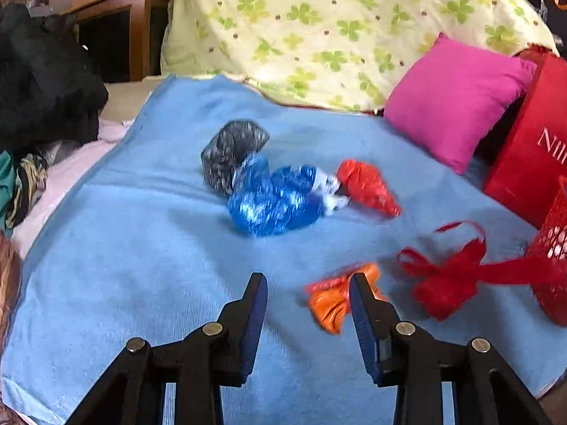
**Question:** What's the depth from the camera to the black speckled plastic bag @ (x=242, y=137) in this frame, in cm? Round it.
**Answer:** 33 centimetres.

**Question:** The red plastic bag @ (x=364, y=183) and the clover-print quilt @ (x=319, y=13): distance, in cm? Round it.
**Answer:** 92 centimetres.

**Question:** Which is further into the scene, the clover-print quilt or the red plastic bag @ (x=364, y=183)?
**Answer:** The clover-print quilt.

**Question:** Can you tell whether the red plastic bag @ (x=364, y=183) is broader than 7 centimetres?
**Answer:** No.

